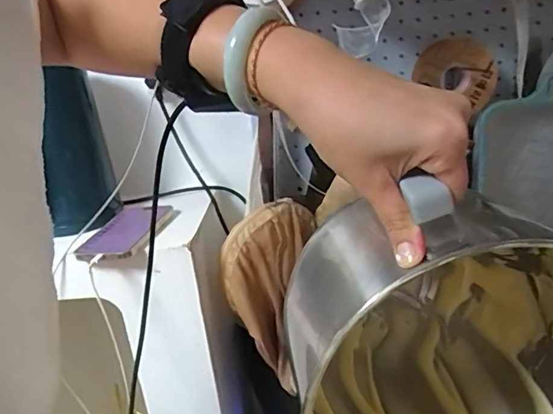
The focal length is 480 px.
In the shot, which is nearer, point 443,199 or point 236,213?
point 443,199

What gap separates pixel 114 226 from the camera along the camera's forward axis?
69.6 cm

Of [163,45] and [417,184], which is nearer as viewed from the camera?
[417,184]

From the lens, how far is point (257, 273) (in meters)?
0.669

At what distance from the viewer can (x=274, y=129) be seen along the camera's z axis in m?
0.646

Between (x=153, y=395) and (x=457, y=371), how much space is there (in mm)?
443

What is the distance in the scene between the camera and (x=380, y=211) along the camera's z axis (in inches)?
10.31

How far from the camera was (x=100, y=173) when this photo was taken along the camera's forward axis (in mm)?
727

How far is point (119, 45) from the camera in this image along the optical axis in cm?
29.7

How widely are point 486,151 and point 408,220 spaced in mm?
431

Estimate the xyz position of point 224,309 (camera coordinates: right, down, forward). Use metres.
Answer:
(-0.094, 0.182, 0.840)

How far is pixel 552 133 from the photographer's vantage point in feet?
1.976

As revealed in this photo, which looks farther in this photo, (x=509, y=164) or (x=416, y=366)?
(x=509, y=164)

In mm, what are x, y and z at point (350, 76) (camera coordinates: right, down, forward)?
(38, -67, 249)

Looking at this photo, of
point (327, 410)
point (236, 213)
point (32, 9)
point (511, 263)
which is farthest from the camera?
point (236, 213)

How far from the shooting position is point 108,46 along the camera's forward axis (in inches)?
11.85

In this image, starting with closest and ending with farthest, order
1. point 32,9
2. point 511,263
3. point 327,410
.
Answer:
point 32,9, point 327,410, point 511,263

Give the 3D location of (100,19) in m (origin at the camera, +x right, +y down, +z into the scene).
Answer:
(-0.108, -0.115, 0.295)

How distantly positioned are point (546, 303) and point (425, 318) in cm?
11.4

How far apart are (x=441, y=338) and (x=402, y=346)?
3.9 centimetres

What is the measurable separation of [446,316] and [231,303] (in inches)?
11.81

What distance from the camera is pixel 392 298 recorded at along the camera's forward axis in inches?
19.25

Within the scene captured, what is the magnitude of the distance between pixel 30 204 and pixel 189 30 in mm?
132
